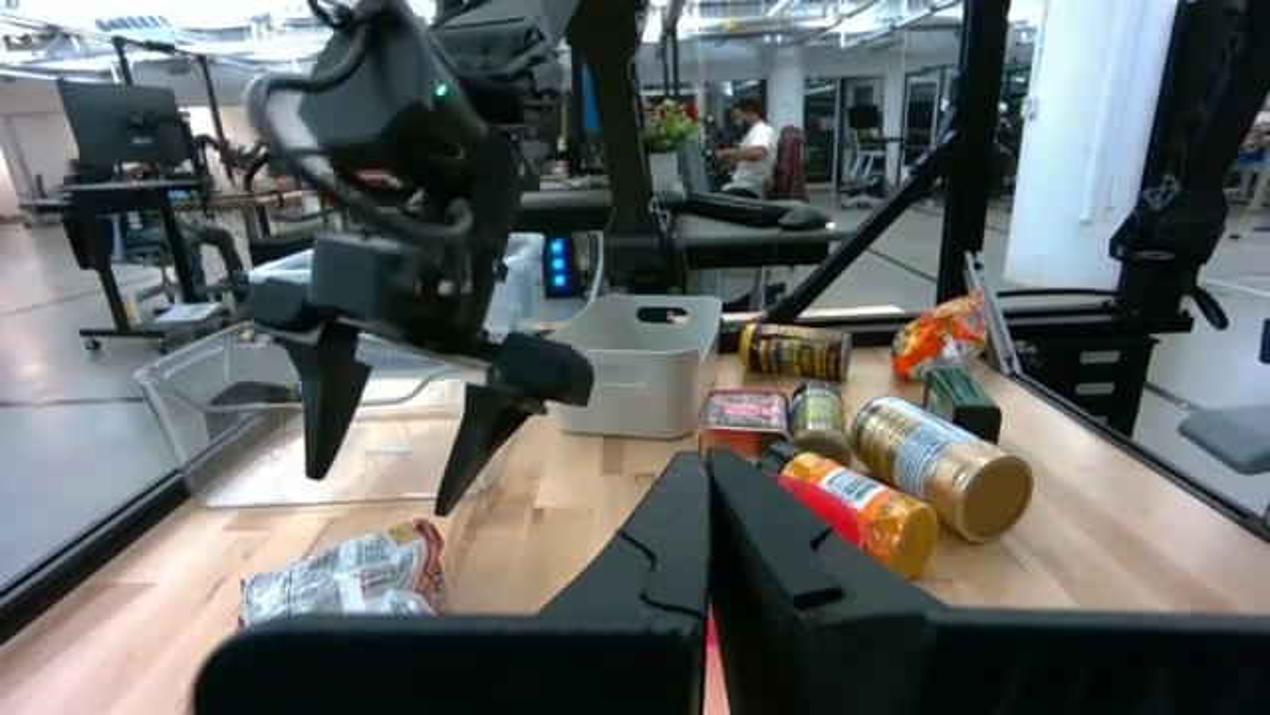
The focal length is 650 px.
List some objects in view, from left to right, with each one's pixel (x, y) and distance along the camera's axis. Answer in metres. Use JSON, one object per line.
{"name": "computer monitor", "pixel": [112, 124], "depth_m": 3.430}
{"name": "computer monitor", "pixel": [691, 157], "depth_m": 1.286}
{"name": "small metal can", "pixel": [743, 422], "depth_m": 0.471}
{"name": "small metal can", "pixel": [786, 350], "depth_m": 0.662}
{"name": "small metal can", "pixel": [818, 418], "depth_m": 0.481}
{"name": "computer monitor", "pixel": [860, 118], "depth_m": 4.219}
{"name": "orange bottle", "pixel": [899, 531], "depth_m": 0.346}
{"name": "orange snack bag", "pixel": [951, 334], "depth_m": 0.629}
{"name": "dark green box", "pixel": [951, 394], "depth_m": 0.463}
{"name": "small metal can", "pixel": [979, 489], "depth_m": 0.374}

